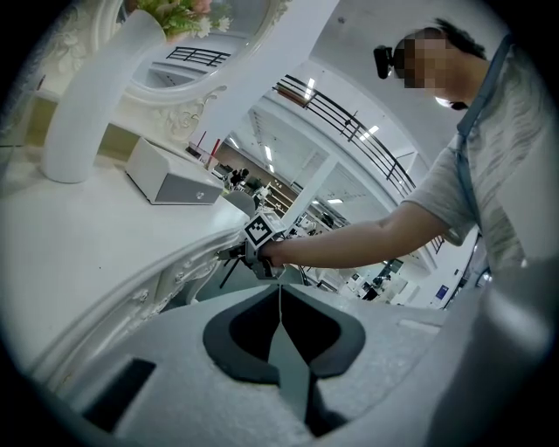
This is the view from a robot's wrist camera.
> Tell me the distance between the spot at pixel (223, 290) and the spot at pixel (357, 112). (Unit: m) Roughly is fine.
5.0
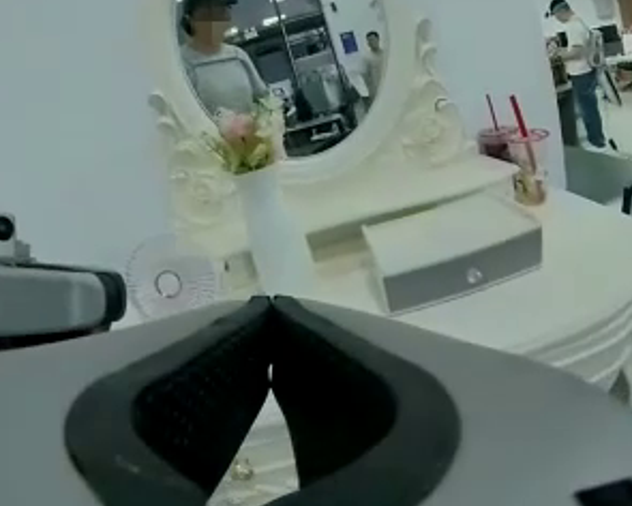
> Tell me the distance between the spot at pixel (547, 281) and the spot at pixel (103, 63). (Unit: m) Roughly is fine.
0.9
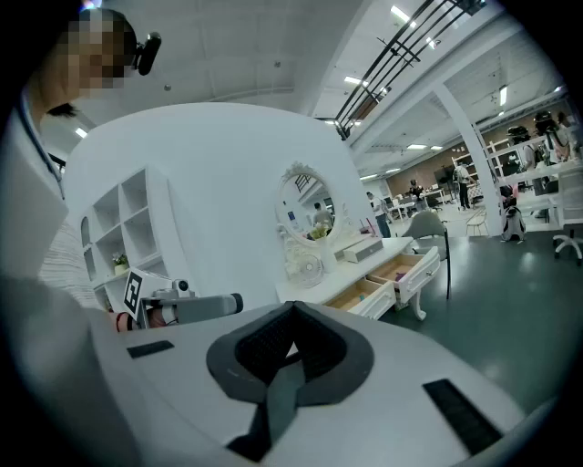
> Tell me the distance between the spot at pixel (259, 136) and the spot at pixel (323, 146). (Unit: m) Roughly is fine.
0.6
